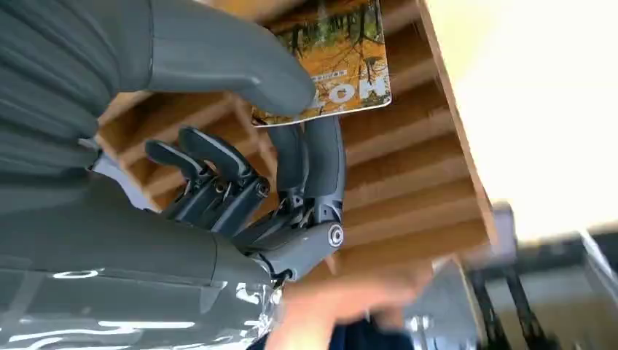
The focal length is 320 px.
1. Depth order question: does the spot at (376, 201) come after the spot at (502, 248) going away from the camera? Yes or no?
No.
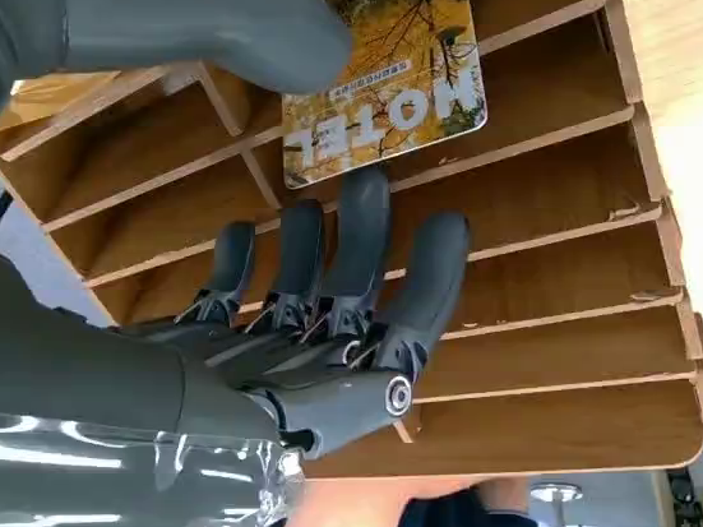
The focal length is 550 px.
2. Depth order question: does the wooden box at (572, 263) come after the spot at (505, 458) going away from the camera? Yes or no?
No.
